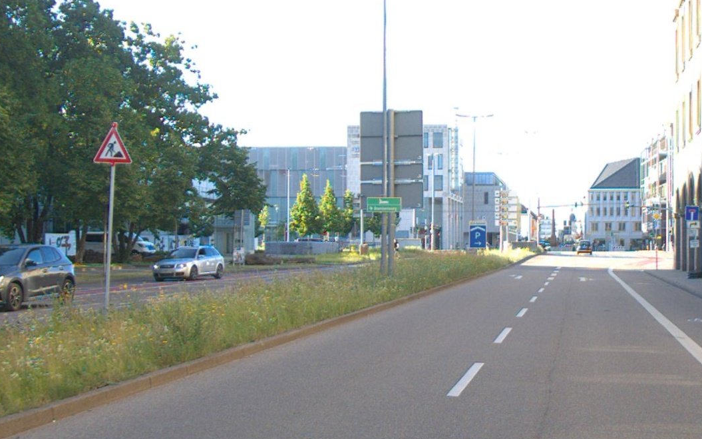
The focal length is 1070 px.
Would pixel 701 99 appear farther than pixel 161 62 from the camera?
No

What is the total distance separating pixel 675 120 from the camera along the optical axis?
5955 cm

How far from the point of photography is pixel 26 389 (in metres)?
8.94

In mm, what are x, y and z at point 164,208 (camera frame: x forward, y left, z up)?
(58674, 10005, 540)

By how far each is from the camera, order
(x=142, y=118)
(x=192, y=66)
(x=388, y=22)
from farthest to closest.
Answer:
1. (x=192, y=66)
2. (x=142, y=118)
3. (x=388, y=22)

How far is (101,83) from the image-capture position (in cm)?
6187

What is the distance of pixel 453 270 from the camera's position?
3776 cm

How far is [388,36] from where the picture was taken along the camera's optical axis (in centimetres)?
3191

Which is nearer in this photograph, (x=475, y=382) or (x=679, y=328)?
(x=475, y=382)

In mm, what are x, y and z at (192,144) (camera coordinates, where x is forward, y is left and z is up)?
(66936, 9730, 4379)

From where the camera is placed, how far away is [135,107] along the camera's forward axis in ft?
237

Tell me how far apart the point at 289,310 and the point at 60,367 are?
7.72m

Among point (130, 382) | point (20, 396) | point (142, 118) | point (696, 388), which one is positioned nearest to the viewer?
point (20, 396)

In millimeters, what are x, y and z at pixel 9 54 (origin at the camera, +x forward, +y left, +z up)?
(48687, 15097, 6965)

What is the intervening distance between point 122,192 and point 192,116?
55.2ft

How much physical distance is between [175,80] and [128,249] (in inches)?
429

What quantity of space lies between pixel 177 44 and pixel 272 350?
61230 millimetres

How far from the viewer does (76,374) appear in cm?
1010

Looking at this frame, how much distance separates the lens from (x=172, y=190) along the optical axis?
195 ft

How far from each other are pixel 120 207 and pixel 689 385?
41109mm

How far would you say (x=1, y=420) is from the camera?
26.2 ft

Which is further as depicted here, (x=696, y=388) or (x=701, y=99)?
(x=701, y=99)

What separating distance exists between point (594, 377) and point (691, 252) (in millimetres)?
43253
